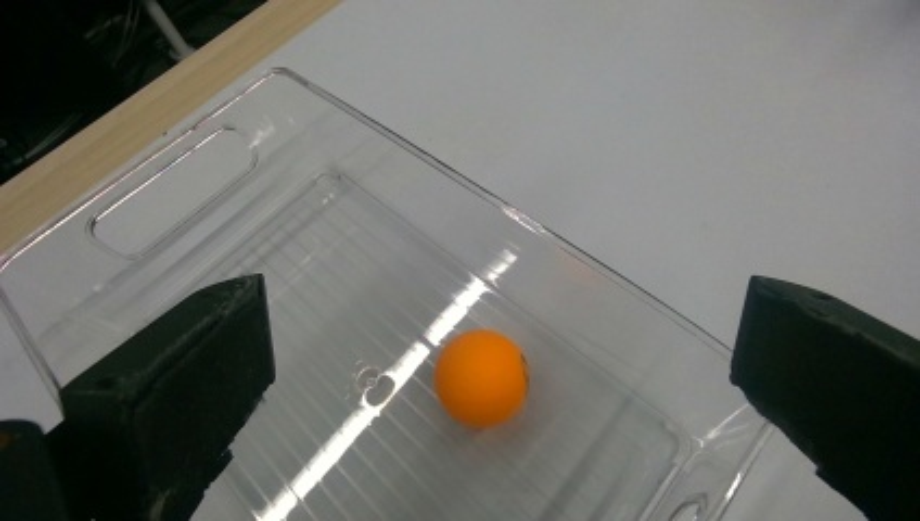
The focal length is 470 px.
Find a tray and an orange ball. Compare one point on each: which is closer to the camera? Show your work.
Tray: pixel (289, 194), depth ≈ 30.0 cm
Orange ball: pixel (480, 367), depth ≈ 18.7 cm
Compare the depths: 18.7 < 30.0
Closer: orange ball
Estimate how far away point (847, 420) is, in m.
0.07
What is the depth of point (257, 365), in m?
0.08
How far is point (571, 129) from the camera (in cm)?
30.0
